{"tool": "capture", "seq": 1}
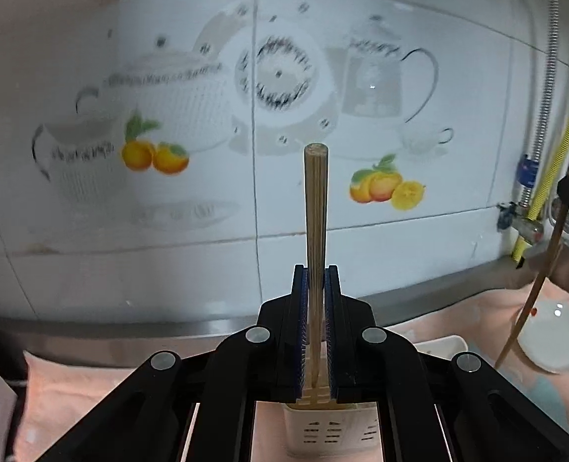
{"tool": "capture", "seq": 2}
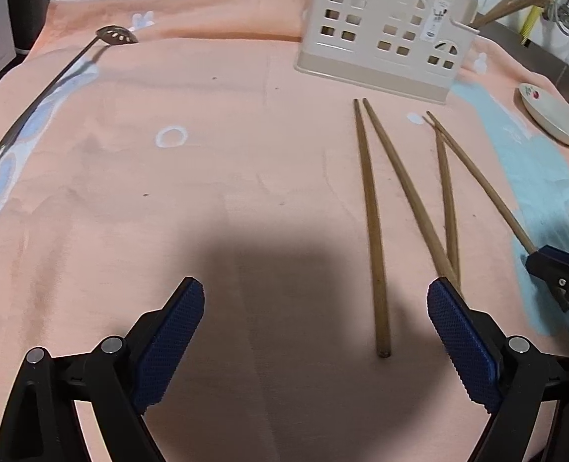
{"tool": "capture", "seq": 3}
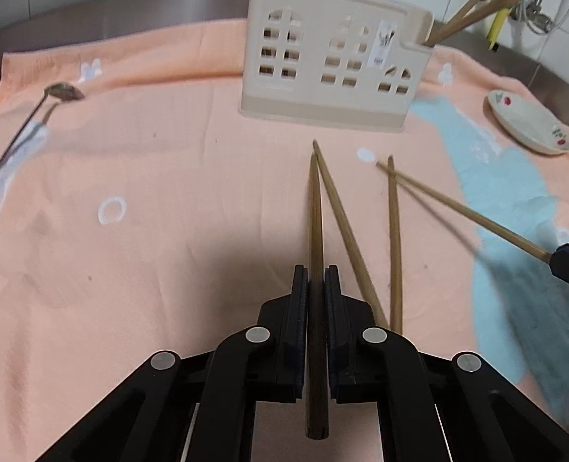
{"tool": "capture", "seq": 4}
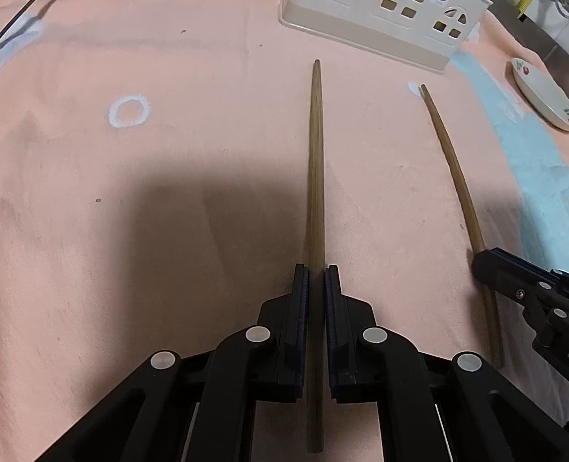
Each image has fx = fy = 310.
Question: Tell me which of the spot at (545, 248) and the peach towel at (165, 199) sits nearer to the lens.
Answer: the peach towel at (165, 199)

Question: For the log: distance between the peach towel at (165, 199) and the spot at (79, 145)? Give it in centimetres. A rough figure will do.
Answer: about 6 centimetres

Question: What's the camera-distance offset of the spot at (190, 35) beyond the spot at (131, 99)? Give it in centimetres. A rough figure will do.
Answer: about 4 centimetres

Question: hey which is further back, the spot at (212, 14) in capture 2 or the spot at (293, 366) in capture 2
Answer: the spot at (212, 14) in capture 2

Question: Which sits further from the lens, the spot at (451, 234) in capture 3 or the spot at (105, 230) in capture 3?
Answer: the spot at (451, 234) in capture 3

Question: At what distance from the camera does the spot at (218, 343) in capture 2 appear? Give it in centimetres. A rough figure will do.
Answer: about 13 centimetres

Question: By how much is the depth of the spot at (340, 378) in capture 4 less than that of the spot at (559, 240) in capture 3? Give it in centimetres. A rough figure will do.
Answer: 17 centimetres

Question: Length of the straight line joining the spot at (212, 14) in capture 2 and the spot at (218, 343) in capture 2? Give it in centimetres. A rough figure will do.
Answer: about 38 centimetres

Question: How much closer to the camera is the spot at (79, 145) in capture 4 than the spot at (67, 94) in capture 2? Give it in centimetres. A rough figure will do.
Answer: 8 centimetres

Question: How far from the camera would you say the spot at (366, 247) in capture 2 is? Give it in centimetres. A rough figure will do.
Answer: about 18 centimetres

